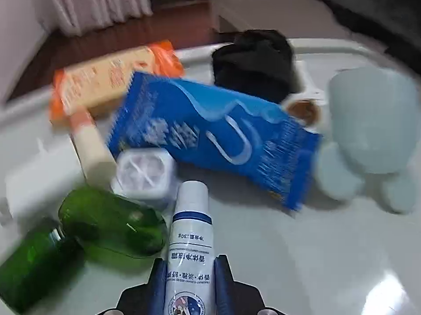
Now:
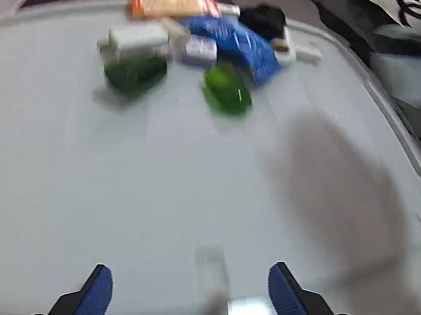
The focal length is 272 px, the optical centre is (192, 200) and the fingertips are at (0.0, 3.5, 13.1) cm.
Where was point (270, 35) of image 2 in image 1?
[275, 92]
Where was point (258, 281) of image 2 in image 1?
out of view
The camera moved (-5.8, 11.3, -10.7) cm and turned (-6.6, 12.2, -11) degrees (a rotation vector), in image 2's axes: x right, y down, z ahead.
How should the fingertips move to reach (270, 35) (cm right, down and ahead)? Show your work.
In image 1: (275, 92)
Lens distortion: too large to triangulate
Depth by eye ~ 24.2 cm
Right of the camera ~ 8.3 cm
Down from the camera ~ -17.6 cm
From the fingertips = (right, down, depth) - fingertips = (8.3, -17.6, 24.2) - (0.0, 3.5, 13.1) = (8.3, -21.1, 11.1) cm
Between the fingers? no
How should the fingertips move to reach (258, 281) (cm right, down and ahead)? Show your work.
In image 1: out of view, so can't triangulate
Depth by eye ~ 15.3 cm
Right of the camera ~ 3.9 cm
Down from the camera ~ 4.8 cm
From the fingertips = (right, down, depth) - fingertips = (3.9, 4.8, 15.3) - (0.0, 3.5, 13.1) = (3.9, 1.3, 2.2) cm
Between the fingers? no
